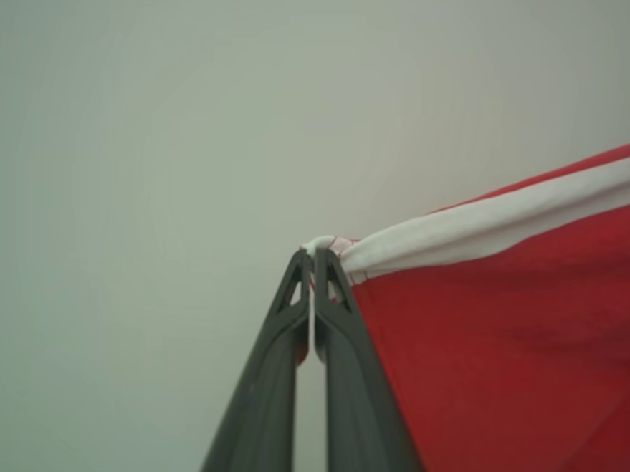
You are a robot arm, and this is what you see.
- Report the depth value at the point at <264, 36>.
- 31.2 cm
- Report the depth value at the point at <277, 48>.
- 31.5 cm
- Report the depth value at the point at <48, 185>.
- 29.1 cm
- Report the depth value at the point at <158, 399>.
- 34.1 cm
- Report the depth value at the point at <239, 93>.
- 31.4 cm
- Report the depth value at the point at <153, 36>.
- 29.7 cm
